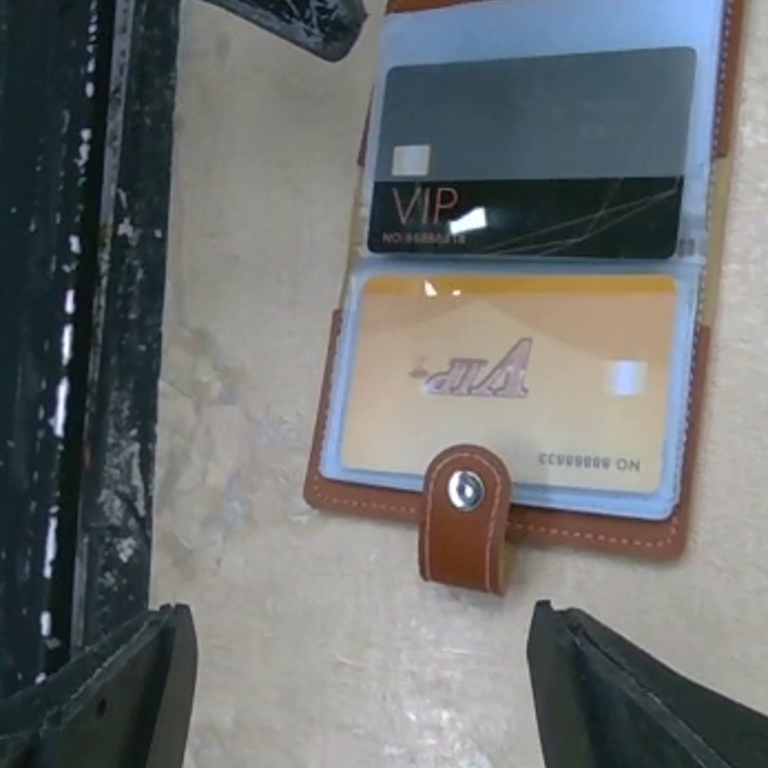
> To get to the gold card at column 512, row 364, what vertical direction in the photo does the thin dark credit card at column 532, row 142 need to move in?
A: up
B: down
B
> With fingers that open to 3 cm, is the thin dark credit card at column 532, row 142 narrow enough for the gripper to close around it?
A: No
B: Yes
A
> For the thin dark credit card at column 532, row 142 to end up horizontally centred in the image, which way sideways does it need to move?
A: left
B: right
A
